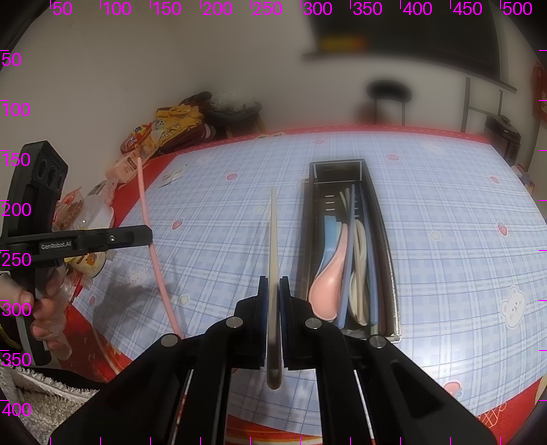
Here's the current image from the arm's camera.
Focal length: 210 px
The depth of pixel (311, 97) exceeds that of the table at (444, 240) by 83.7 cm.
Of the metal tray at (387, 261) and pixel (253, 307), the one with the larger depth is the metal tray at (387, 261).
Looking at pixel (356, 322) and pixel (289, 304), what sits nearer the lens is pixel (289, 304).
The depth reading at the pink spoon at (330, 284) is 20.9 cm.
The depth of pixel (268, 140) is 54.1 cm.
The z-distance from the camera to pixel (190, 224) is 38.2 cm.
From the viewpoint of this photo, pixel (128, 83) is 67.1 cm away.
